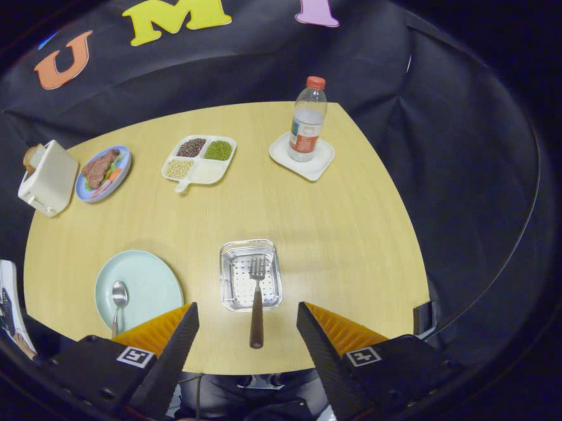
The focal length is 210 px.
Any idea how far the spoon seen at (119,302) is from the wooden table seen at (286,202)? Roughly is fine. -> 16 inches
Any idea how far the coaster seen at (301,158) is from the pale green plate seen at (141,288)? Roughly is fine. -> 18 inches
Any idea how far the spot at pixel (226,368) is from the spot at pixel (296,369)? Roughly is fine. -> 5 inches
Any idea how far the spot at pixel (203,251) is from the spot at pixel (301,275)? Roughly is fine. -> 7 inches
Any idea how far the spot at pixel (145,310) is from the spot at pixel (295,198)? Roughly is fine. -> 15 inches
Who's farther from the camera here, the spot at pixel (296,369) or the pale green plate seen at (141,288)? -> the pale green plate seen at (141,288)
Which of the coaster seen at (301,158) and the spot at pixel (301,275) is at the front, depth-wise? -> the spot at pixel (301,275)
